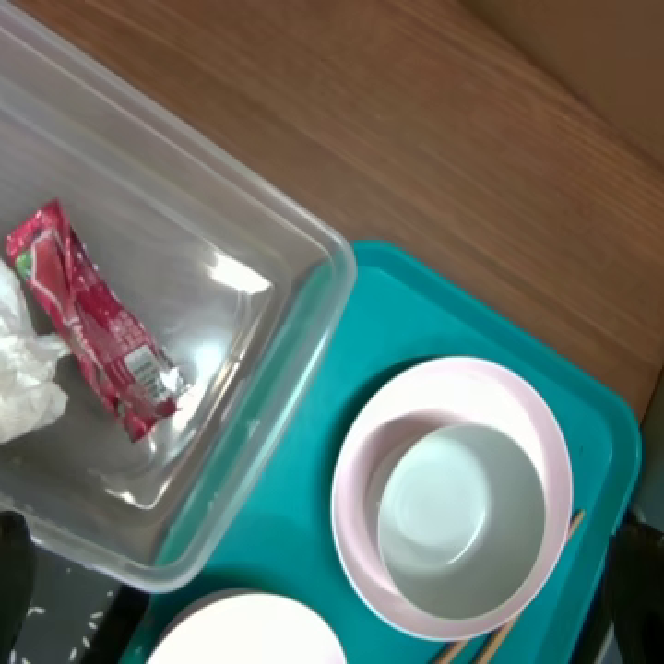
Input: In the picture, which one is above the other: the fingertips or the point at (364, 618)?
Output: the fingertips
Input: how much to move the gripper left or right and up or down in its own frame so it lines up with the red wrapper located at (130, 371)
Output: left by 109mm, then down by 96mm
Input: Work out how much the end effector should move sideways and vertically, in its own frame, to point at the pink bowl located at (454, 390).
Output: right by 91mm, then down by 146mm
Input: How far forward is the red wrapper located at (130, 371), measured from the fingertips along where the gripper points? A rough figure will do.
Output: around 223mm
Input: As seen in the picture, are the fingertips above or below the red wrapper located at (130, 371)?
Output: below
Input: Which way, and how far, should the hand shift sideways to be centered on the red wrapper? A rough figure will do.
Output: left by 109mm
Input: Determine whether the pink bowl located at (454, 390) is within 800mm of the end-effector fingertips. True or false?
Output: true
